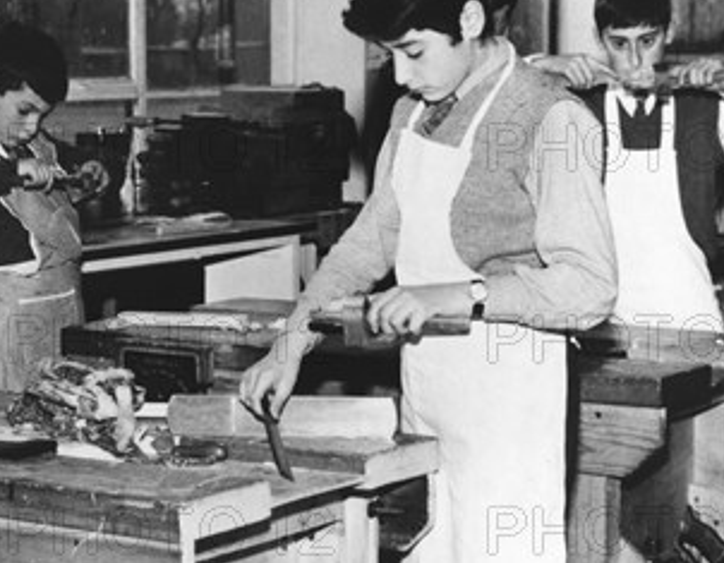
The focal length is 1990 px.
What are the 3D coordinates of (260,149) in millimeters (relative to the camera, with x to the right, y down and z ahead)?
(-442, -572, 8609)

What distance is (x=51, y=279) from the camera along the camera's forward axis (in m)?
5.91

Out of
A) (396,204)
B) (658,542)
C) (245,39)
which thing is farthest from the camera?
(245,39)

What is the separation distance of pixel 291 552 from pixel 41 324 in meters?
2.14

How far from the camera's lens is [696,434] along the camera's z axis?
18.3ft

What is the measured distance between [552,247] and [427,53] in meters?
0.46

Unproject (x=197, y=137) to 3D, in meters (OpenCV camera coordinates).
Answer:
(-0.71, -0.62, 8.60)

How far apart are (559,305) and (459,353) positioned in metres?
0.31

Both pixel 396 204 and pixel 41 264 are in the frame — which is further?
pixel 41 264

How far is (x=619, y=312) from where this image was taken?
5.73 metres

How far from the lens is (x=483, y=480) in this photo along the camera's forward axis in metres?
4.06

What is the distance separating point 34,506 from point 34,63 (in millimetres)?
2535

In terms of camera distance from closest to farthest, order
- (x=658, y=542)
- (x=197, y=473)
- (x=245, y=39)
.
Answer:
1. (x=197, y=473)
2. (x=658, y=542)
3. (x=245, y=39)

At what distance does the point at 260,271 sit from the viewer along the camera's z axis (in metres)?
8.56

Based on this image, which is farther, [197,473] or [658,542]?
[658,542]

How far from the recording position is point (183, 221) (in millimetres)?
8331

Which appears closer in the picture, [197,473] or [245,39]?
[197,473]

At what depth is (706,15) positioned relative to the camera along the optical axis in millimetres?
11800

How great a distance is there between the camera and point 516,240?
401 centimetres

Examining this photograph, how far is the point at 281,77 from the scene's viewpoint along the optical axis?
9.86m

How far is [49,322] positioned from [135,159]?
291 cm

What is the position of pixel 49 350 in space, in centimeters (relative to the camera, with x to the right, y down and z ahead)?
(-93, 21, 587)

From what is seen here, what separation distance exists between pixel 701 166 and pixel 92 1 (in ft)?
13.4
